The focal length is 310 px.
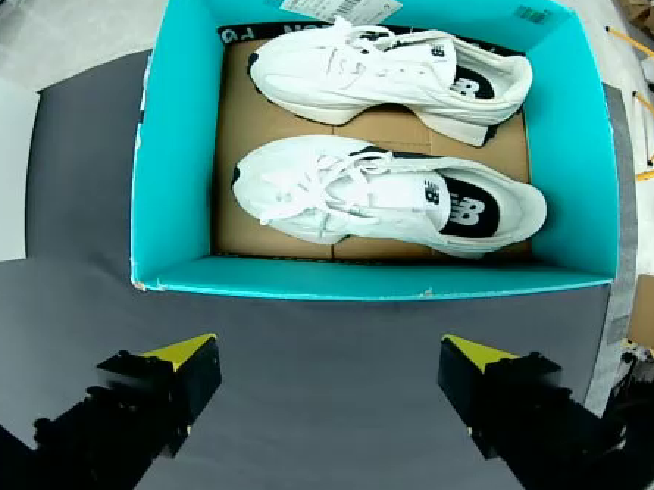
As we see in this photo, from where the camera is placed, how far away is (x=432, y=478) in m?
0.363

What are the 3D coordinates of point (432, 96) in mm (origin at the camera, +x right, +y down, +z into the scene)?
(94, -131, 241)

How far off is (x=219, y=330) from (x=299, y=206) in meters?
0.200

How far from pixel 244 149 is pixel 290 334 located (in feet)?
0.724

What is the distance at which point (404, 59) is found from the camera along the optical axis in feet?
0.760

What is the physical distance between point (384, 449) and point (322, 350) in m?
0.183

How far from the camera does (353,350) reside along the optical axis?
0.351 metres

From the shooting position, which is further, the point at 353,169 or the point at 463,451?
the point at 463,451

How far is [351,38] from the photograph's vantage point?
0.245 metres

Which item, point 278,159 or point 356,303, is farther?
point 356,303

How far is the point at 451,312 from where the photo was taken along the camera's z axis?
0.347 metres

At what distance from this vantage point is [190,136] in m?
0.265

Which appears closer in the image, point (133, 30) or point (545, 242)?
point (545, 242)

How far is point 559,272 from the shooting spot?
0.790 ft

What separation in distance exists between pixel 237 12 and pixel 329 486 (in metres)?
0.637

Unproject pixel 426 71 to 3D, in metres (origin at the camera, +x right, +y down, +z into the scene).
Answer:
(0.084, -0.145, 0.221)

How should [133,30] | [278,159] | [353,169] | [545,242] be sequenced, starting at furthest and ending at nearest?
[133,30] → [545,242] → [278,159] → [353,169]

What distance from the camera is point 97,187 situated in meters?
0.343

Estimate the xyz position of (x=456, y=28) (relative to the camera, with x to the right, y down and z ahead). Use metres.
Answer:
(0.149, -0.245, 0.267)

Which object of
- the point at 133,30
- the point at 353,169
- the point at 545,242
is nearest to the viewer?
the point at 353,169

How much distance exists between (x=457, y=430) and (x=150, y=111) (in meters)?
0.516

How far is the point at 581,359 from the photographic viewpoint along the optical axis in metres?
0.350

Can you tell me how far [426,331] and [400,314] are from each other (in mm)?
42
